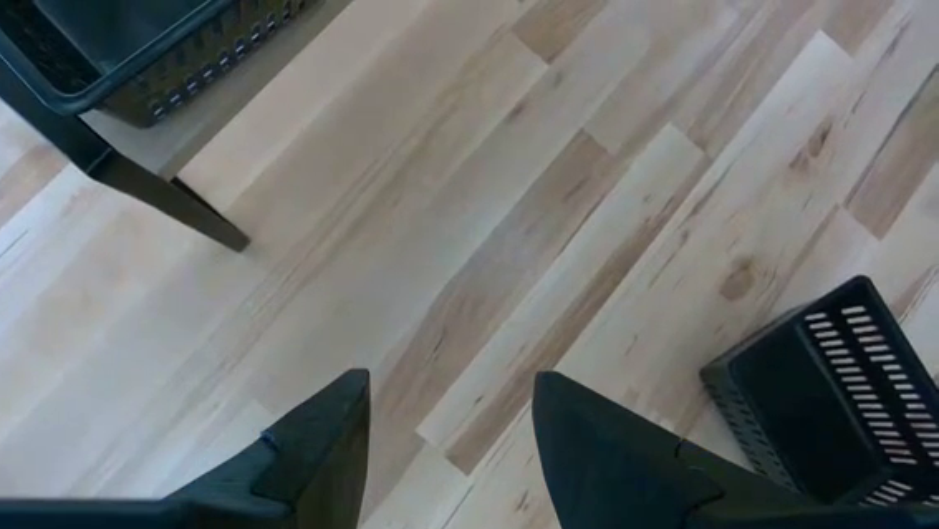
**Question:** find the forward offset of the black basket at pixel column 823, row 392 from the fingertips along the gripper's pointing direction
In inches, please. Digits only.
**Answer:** 9.0

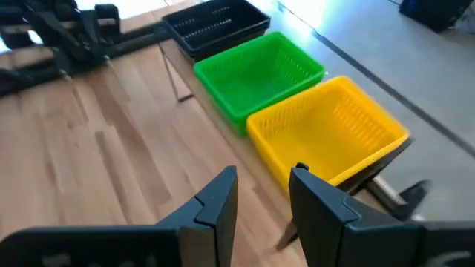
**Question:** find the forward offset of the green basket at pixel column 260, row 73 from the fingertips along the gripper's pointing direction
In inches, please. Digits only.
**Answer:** 12.9

